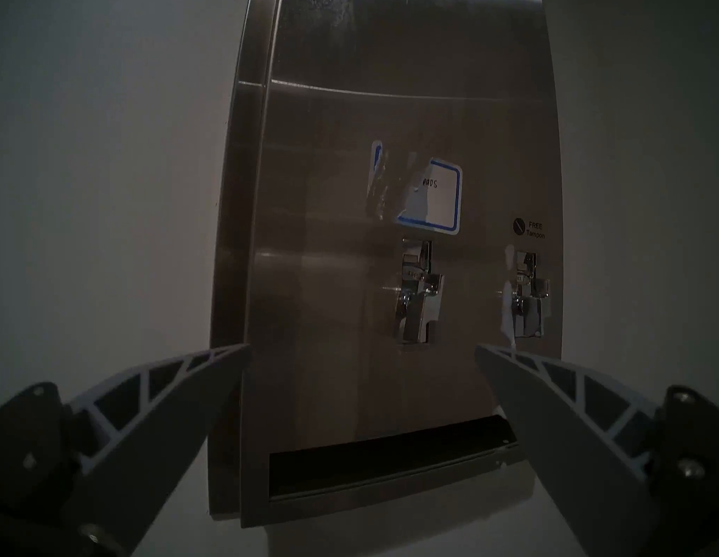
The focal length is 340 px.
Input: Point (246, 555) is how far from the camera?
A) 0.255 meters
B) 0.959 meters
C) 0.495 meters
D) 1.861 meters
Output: A
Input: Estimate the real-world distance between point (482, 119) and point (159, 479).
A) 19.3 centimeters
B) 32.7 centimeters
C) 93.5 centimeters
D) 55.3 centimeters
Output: B
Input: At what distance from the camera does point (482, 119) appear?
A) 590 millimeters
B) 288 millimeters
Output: B
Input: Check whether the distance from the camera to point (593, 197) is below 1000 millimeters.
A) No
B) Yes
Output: B
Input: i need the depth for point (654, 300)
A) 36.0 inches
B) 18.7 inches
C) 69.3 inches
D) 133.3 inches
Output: B
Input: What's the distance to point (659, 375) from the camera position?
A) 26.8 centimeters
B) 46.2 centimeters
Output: B
